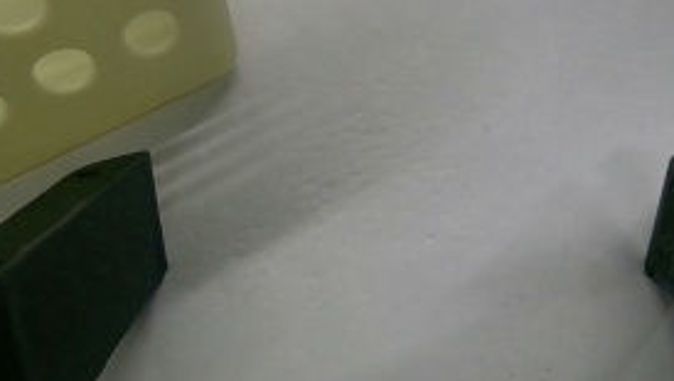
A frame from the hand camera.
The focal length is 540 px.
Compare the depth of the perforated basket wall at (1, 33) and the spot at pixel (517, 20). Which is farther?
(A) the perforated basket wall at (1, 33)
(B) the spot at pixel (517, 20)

B

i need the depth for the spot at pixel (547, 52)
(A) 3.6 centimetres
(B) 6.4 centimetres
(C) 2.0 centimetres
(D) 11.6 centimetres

D

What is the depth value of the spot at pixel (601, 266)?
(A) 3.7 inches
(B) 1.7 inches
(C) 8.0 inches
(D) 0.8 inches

A

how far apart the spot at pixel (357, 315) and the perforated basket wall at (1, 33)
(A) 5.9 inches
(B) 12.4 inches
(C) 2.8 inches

C

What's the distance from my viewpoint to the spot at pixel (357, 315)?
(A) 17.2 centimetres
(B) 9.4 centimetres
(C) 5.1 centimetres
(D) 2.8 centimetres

B

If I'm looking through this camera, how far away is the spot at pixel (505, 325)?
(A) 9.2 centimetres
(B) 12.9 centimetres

A

